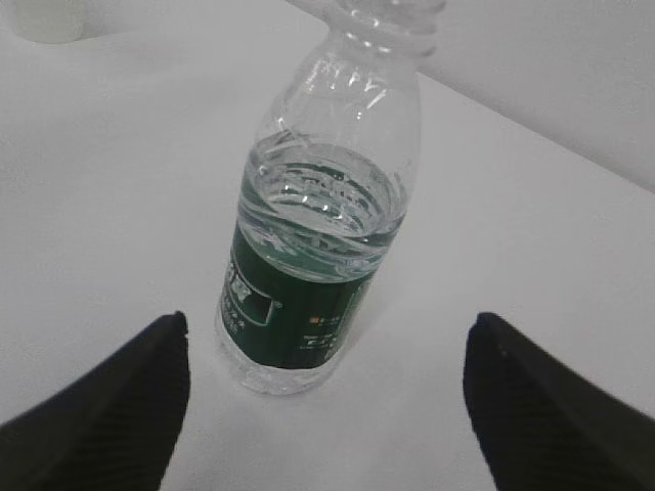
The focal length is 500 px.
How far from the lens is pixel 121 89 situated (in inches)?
14.72

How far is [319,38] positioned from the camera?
0.55 m

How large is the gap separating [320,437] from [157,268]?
11.7 cm

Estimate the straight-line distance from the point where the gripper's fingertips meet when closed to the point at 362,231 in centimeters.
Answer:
5.1

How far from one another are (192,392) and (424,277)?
0.500 feet

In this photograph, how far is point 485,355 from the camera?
0.349 feet

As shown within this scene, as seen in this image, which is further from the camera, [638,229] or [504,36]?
[504,36]

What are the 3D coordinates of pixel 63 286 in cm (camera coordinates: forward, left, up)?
(23.6, 12.4, -2.8)

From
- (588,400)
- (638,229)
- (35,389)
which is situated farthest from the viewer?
(638,229)

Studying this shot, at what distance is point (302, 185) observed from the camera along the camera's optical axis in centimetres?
16.1

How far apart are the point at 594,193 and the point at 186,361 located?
1.397 feet

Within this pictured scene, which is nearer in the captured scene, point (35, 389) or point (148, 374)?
point (148, 374)

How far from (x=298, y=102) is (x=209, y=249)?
19.9cm

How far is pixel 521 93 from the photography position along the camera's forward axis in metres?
0.51

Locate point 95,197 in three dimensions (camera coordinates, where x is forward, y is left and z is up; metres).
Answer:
(0.284, 0.131, 0.016)

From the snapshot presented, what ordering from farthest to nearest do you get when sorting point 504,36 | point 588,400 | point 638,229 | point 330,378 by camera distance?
point 504,36
point 638,229
point 330,378
point 588,400

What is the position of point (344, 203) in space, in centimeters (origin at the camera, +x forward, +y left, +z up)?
(16.1, -0.5, 0.8)

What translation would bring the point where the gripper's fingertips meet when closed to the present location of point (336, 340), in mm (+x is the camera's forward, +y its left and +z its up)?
(81, -4, -20)

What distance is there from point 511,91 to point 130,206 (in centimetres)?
40.0

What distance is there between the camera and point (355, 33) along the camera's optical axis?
54.7 centimetres

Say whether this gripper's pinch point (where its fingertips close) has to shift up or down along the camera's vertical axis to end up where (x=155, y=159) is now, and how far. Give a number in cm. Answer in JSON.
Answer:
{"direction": "up", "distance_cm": 6.9}

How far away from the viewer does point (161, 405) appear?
101mm

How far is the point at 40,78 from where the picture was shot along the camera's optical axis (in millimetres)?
357

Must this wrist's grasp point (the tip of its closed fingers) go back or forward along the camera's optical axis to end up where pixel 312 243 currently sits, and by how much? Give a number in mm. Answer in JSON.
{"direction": "forward", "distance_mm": 43}

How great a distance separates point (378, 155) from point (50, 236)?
0.24 m

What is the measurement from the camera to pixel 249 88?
1.397 feet

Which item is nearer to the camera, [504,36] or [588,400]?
[588,400]
